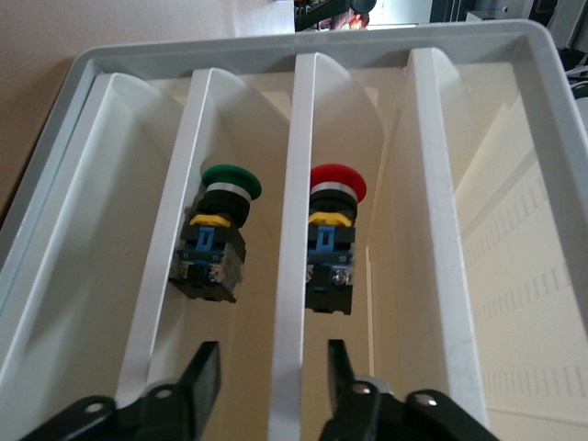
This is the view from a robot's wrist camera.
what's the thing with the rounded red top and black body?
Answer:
a push button switch
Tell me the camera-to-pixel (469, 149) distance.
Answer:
~25 centimetres.
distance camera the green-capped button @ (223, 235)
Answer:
~18 centimetres.
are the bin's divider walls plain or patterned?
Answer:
plain
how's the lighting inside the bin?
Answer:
it's soft and a bit dim, with shadows in the compartments.
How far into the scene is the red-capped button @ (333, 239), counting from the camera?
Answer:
~17 centimetres.
